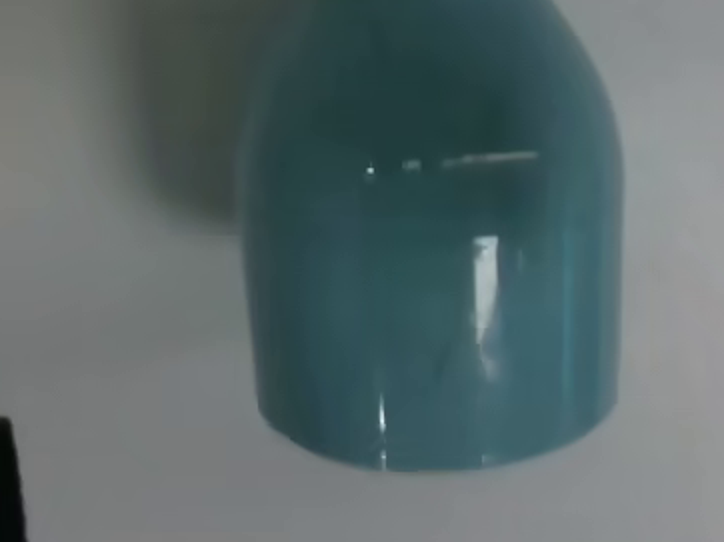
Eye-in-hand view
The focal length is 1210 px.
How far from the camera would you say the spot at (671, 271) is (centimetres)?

26.2 cm

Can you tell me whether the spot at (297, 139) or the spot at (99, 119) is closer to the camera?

The spot at (297, 139)

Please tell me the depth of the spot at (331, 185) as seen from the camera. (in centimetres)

16.0 cm

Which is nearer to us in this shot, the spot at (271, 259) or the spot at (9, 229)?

The spot at (271, 259)

